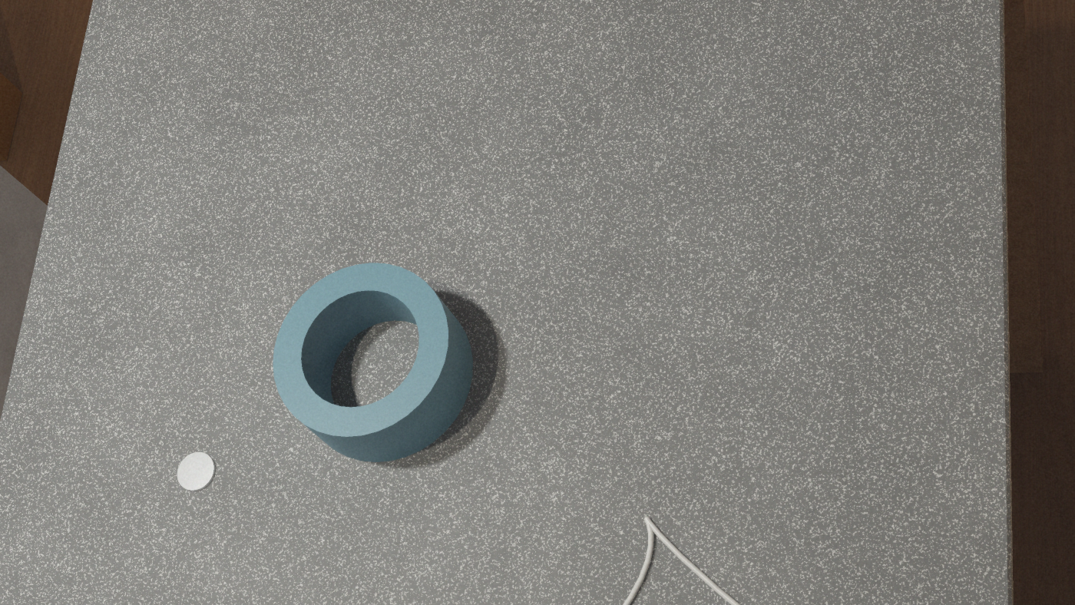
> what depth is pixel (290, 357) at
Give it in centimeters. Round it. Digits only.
107
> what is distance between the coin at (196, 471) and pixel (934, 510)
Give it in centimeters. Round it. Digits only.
46
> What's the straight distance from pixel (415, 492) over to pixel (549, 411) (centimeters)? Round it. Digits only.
10
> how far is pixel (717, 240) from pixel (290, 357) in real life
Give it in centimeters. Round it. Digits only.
27
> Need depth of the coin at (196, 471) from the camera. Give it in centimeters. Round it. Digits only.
111
